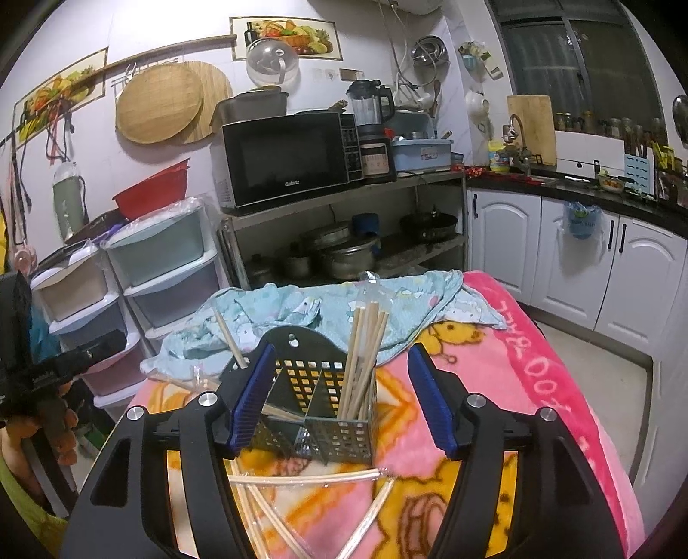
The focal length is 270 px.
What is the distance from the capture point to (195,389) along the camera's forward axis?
40.7 cm

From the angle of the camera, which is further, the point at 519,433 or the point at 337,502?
the point at 337,502

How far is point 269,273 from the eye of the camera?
1041 mm

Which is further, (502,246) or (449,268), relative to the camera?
(449,268)

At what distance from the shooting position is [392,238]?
141.6 centimetres

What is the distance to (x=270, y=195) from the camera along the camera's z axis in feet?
2.445

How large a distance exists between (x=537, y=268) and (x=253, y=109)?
54.41 inches

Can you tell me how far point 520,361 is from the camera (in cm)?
33.9

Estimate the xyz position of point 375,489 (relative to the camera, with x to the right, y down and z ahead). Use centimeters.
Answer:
(3.8, 23.2, 22.7)

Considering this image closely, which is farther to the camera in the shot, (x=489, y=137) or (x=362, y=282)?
(x=489, y=137)

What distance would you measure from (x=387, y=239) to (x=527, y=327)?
41.53 inches

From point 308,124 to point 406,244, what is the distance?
798mm

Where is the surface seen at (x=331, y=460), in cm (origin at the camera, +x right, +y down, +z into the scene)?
(-1.3, 21.5, 26.8)

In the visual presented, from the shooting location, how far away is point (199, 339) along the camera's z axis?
0.537 metres

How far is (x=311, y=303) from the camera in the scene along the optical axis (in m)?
0.539

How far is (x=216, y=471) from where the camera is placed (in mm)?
49

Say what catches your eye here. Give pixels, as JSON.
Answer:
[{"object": "black perforated holder", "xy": [318, 413]}]

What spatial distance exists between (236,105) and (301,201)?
0.378 m
